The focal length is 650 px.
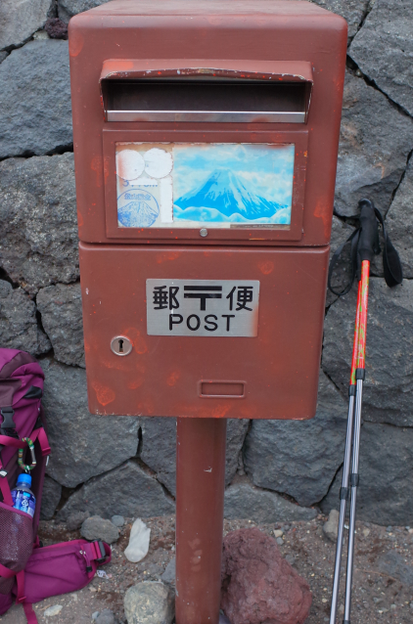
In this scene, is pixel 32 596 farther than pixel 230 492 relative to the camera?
No

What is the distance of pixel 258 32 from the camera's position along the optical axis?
130 cm

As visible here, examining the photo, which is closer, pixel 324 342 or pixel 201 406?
pixel 201 406

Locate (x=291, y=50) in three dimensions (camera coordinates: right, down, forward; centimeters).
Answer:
(16, -51, 131)

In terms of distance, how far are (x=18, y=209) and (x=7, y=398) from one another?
2.29 feet

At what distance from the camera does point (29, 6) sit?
230cm

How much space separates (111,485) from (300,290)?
1.56 meters

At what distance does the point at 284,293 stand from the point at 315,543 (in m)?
1.54

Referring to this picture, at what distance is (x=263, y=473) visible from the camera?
2.65 metres

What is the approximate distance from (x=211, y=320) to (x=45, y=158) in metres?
1.22

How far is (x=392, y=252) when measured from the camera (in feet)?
7.49

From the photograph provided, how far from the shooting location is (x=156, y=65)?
1287 millimetres

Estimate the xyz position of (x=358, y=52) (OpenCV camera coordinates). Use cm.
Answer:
(51, -88, 226)

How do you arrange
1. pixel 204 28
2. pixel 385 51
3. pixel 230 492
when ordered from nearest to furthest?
pixel 204 28, pixel 385 51, pixel 230 492

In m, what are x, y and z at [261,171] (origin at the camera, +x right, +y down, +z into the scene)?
(0.11, -0.29, 1.36)

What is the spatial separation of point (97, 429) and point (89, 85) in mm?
1587

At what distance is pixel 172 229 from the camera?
1398mm

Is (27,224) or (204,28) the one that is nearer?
(204,28)

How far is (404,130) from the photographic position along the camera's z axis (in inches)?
90.4

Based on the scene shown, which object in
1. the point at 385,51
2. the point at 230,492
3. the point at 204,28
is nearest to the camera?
the point at 204,28

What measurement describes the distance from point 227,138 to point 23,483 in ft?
5.11

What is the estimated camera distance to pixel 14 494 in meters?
2.30

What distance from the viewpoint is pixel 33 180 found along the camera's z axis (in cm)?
236
